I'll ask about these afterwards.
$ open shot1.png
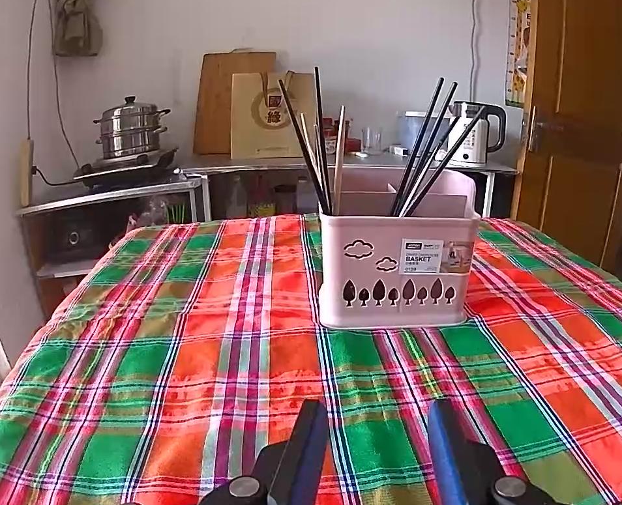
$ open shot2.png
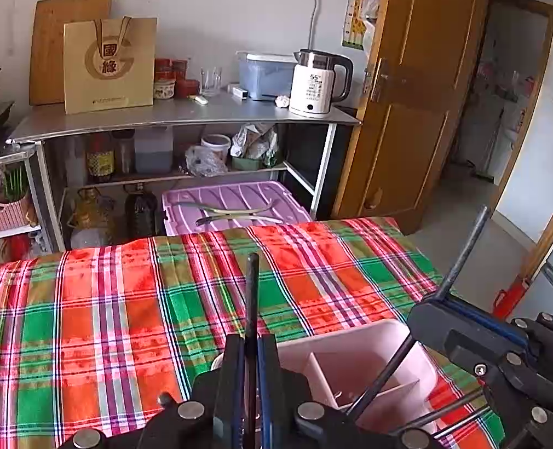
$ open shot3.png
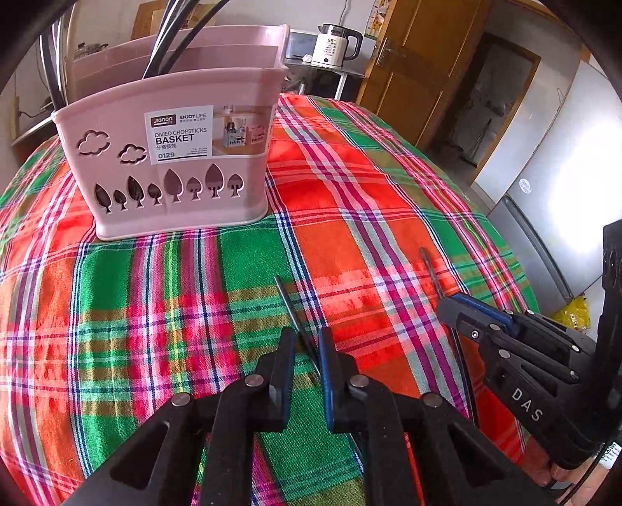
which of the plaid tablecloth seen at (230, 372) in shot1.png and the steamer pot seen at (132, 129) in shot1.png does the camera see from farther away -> steamer pot
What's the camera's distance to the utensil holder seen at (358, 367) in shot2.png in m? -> 0.25
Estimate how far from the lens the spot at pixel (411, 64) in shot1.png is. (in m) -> 1.61
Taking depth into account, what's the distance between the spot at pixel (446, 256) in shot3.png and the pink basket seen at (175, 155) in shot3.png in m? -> 0.23
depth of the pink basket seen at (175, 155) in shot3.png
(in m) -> 0.11
